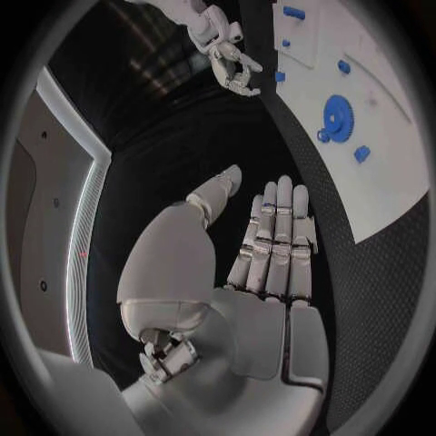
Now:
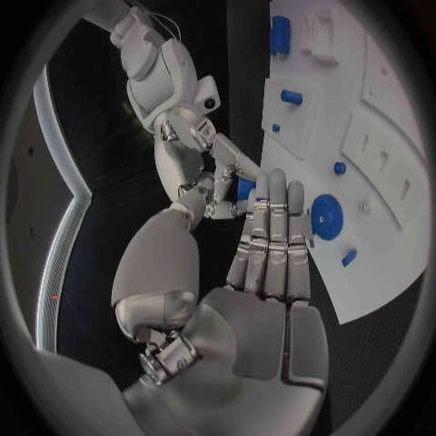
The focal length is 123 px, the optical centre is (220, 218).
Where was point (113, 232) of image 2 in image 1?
[134, 181]
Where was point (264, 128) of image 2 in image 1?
[277, 48]
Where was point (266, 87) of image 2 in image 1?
[274, 11]
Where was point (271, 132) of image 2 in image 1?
[282, 49]
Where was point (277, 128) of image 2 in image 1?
[287, 44]
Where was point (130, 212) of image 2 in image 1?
[149, 159]
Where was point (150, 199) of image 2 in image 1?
[168, 143]
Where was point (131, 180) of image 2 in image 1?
[147, 131]
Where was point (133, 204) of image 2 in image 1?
[151, 152]
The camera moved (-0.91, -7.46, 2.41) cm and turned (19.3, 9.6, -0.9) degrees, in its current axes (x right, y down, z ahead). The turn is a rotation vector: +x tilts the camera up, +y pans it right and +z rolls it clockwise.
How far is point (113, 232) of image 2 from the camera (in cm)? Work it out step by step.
Match in image 1: (134, 181)
Lens distortion: too large to triangulate
Depth ≈ 79.2 cm
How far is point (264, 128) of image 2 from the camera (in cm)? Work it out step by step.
Match in image 1: (277, 48)
Lens distortion: too large to triangulate
Depth ≈ 26.9 cm
